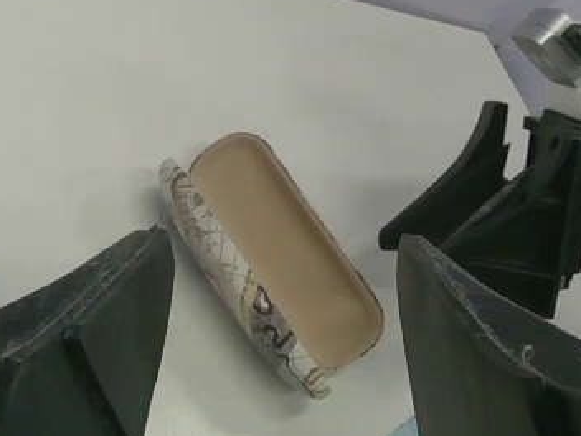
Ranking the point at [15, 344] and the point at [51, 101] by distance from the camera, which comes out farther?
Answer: The point at [51, 101].
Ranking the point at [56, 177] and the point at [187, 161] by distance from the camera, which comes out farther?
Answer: The point at [187, 161].
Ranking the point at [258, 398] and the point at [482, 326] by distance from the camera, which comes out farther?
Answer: The point at [258, 398].
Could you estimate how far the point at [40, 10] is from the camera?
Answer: 41.7 cm.
